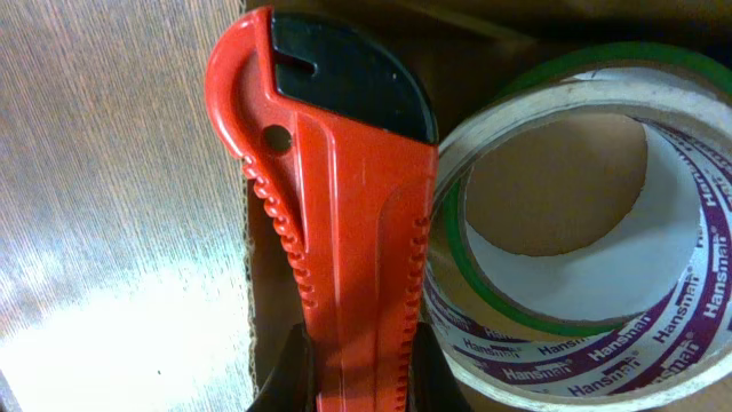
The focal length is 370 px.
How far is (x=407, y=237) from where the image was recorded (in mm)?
72

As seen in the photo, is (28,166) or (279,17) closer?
(279,17)

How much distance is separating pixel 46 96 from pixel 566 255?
25.5cm

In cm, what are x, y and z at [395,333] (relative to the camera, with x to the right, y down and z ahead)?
(0.7, 2.7, 7.8)

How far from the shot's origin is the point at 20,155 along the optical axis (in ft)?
0.62

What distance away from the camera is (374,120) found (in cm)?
6.5

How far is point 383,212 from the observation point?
0.07 meters

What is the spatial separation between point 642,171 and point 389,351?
0.455 feet

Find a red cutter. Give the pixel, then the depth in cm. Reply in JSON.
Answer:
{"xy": [342, 196], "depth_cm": 7.0}

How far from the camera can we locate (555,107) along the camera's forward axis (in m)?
0.09

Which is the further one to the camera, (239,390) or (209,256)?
(239,390)

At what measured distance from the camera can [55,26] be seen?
0.17 m

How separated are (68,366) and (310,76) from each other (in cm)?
27.0

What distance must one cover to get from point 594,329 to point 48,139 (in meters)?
0.26

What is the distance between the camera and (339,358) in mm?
81

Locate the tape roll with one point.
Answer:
(516,342)

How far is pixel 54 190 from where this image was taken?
0.631ft

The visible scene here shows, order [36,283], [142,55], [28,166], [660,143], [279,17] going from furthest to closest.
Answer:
1. [36,283]
2. [28,166]
3. [142,55]
4. [660,143]
5. [279,17]

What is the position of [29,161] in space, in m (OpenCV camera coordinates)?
(-0.172, -0.022, 0.189)
